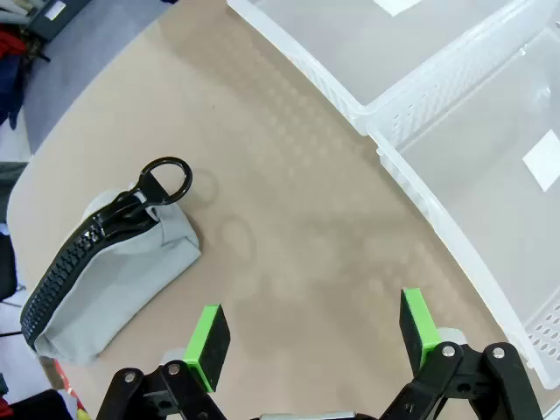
In the comparison between the table seen at [289, 175] and the spot at [28, 153], the closer to the camera is the table seen at [289, 175].
Along the camera's viewing axis, the spot at [174, 178] is 28.2 cm out.
Looking through the camera, the spot at [496, 86] is about 21.8 cm away.
The camera is separated from the grey pouch seen at [105, 271] by 23.2 cm.
The range from the camera to the spot at [137, 75] is 30.9 cm.
